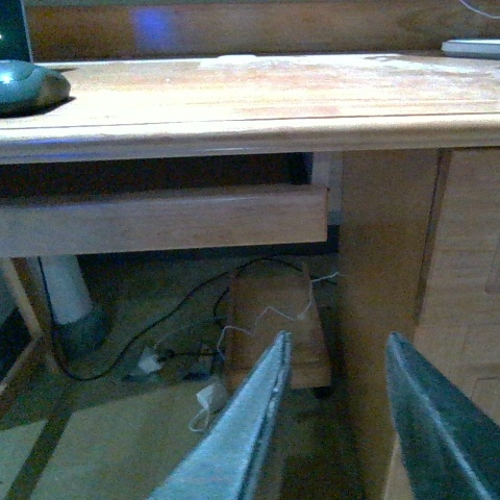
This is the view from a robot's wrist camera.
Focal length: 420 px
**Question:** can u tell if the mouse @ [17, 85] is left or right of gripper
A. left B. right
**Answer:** A

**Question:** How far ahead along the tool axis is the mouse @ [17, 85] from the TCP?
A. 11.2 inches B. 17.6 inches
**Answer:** A

